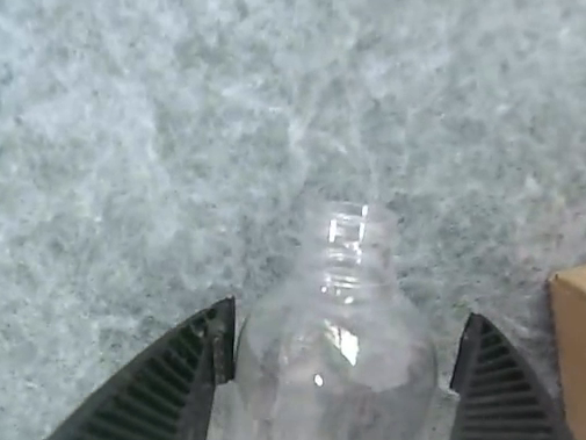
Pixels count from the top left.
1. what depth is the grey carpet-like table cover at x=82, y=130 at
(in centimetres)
12.2
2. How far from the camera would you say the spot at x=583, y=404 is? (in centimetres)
12.7
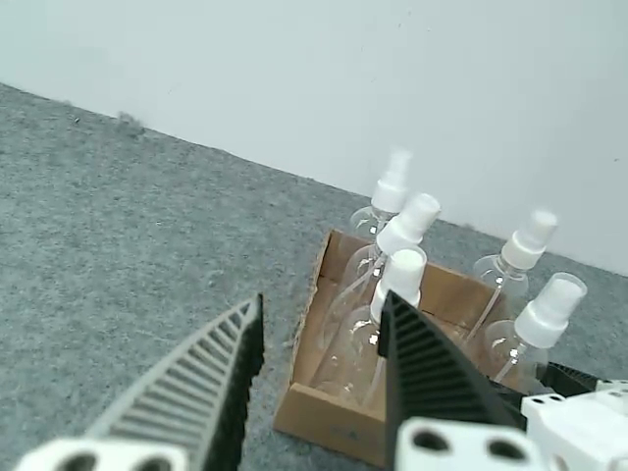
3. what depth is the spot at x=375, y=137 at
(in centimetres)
48.0
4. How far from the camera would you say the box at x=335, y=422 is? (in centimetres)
25.3
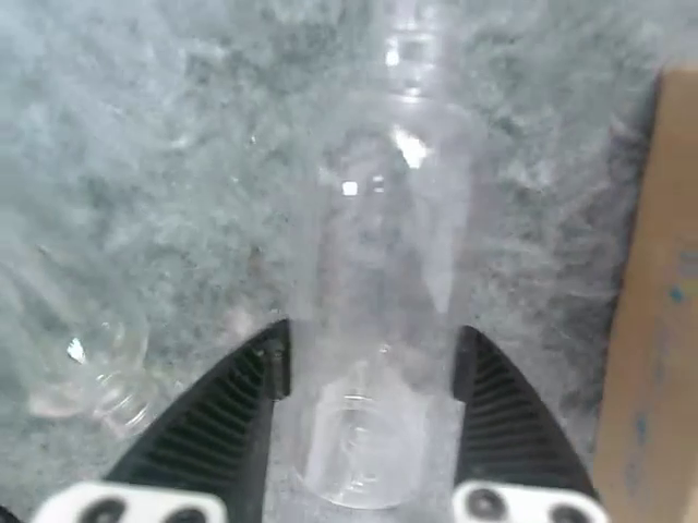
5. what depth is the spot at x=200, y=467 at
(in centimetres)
8.6
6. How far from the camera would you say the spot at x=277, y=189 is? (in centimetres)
13.7
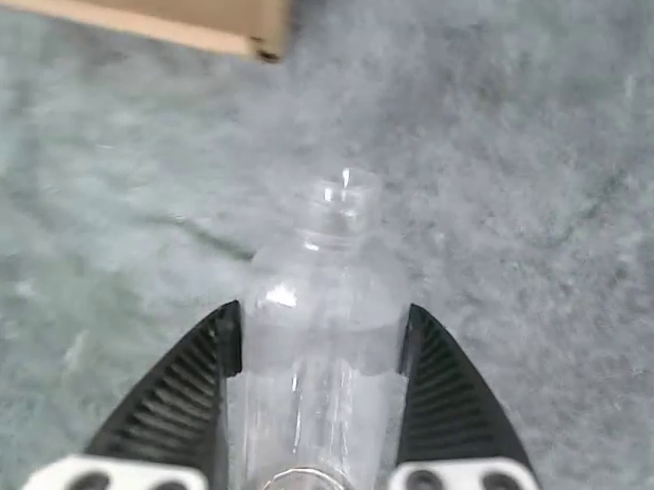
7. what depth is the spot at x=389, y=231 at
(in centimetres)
20.2
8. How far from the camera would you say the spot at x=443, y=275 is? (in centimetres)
20.6
